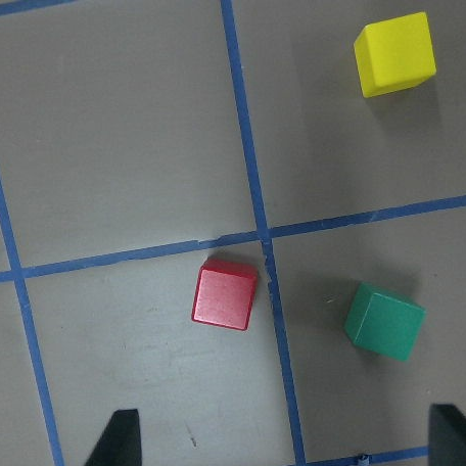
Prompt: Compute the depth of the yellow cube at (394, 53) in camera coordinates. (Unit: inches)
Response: about 14.9 inches

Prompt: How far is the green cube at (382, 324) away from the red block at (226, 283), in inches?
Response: about 5.4 inches

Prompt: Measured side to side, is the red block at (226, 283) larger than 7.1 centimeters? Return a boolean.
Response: false

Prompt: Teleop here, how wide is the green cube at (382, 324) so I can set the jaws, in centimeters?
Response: about 6.0 centimeters

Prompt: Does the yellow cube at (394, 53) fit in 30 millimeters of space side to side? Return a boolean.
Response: false

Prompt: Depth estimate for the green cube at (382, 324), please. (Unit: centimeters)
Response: about 40.3 centimeters

